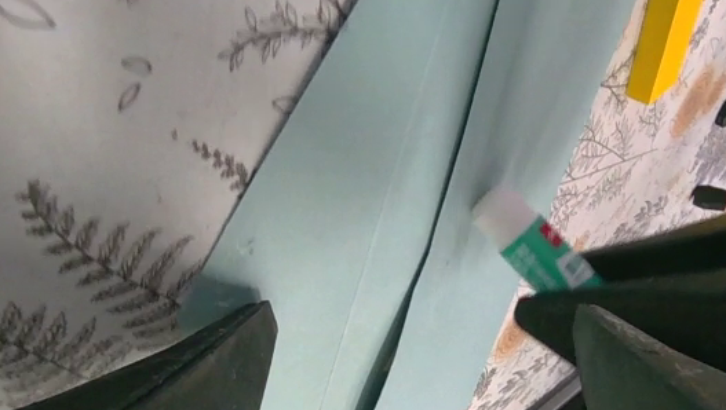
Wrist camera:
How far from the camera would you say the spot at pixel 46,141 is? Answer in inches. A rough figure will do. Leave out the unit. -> 4
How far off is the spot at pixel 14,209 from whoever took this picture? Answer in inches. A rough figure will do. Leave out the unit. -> 4
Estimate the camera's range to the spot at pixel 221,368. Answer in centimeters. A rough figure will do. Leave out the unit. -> 11
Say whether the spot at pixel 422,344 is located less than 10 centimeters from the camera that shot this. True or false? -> False.
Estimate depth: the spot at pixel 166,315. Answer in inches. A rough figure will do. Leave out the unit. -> 5
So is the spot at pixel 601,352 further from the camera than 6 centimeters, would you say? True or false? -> True.
